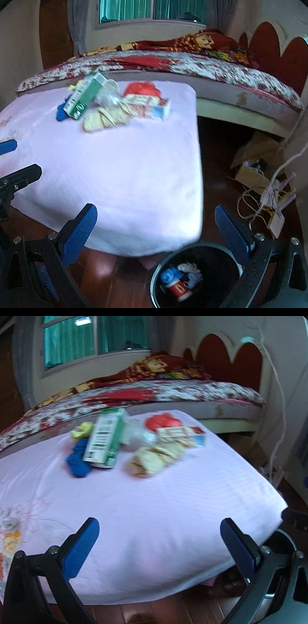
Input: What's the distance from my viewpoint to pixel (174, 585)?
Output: 0.130 meters.
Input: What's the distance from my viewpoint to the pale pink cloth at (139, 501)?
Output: 0.222 meters.
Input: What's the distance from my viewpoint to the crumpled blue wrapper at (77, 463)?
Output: 0.275 meters.
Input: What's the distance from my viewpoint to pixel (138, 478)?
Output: 0.263 meters.
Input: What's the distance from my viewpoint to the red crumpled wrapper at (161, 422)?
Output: 0.350 meters.
